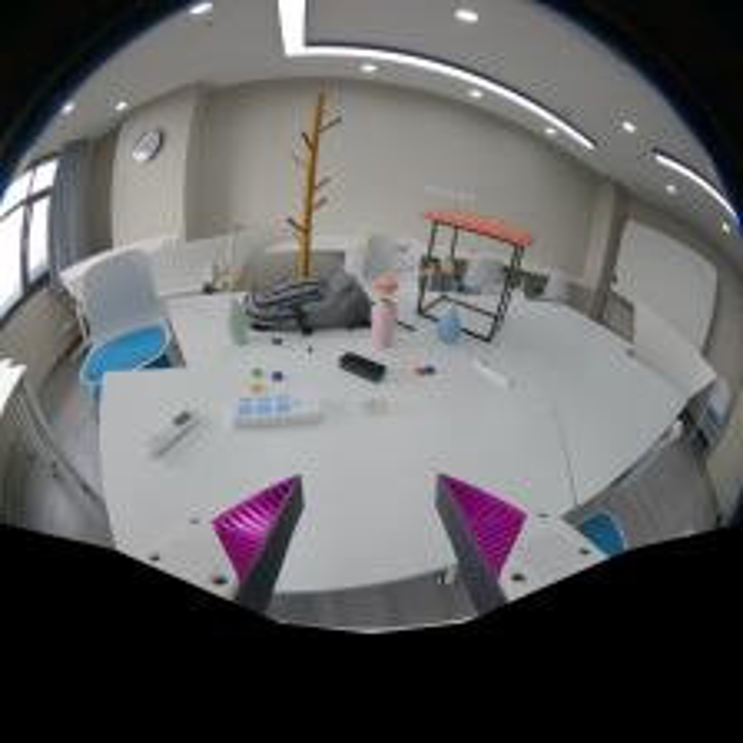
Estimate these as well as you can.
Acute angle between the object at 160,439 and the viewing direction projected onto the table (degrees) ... 22 degrees
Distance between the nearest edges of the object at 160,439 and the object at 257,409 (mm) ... 92 millimetres
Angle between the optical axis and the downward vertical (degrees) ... 55 degrees
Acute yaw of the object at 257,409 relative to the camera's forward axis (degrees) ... 75 degrees
